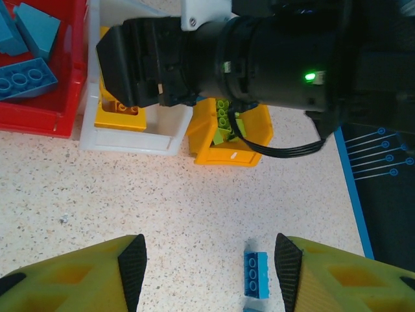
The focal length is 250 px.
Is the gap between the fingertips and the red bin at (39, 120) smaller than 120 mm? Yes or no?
No.
